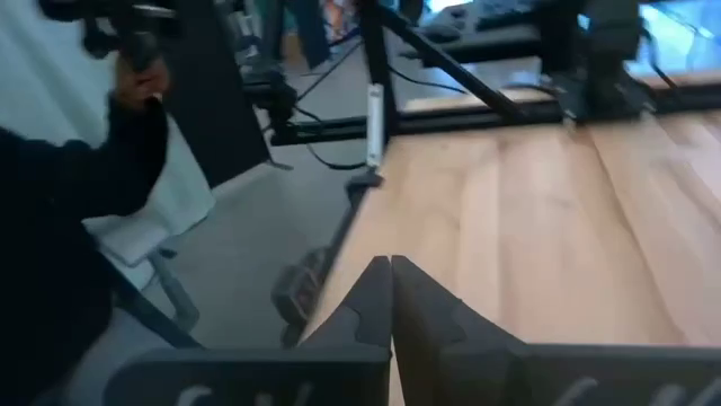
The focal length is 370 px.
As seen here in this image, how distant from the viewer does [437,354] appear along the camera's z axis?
2.39 inches

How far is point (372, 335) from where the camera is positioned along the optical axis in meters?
0.061

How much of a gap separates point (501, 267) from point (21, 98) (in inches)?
80.43

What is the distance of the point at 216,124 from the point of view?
8.522ft

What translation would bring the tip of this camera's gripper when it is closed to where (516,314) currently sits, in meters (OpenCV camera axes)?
(0.146, 0.088, 0.246)

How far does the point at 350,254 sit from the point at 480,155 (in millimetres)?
287

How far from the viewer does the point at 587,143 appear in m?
0.560

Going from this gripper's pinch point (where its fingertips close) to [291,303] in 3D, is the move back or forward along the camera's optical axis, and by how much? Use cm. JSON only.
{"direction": "forward", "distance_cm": 27.1}

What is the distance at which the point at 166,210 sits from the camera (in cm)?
233.3

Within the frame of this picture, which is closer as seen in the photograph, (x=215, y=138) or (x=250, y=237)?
(x=250, y=237)

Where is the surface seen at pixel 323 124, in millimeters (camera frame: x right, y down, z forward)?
(-74, -182, 828)

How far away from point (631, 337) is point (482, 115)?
0.463 m

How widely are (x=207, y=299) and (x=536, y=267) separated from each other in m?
1.818

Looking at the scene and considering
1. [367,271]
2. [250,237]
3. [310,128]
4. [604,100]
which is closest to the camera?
[367,271]

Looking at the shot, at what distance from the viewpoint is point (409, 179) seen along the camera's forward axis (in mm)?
598

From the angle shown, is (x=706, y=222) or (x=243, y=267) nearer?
(x=706, y=222)

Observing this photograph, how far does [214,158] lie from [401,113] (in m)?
2.257

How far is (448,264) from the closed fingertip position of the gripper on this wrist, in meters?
0.338

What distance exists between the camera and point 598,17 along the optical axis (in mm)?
528

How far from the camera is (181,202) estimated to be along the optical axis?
2.440 meters

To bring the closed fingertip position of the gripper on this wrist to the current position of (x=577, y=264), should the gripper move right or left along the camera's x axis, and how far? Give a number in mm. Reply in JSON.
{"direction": "right", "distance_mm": 224}

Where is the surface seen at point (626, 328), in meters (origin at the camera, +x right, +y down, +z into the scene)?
(0.237, 0.109, 0.318)

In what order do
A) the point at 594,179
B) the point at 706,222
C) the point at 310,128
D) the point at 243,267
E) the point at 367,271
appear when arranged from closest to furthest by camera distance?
the point at 367,271 → the point at 706,222 → the point at 594,179 → the point at 310,128 → the point at 243,267

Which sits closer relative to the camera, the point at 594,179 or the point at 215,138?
the point at 594,179

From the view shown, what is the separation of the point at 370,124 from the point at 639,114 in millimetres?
439

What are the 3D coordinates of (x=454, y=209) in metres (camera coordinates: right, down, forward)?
(0.136, 0.006, 0.508)

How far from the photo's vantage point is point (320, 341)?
6.0 centimetres
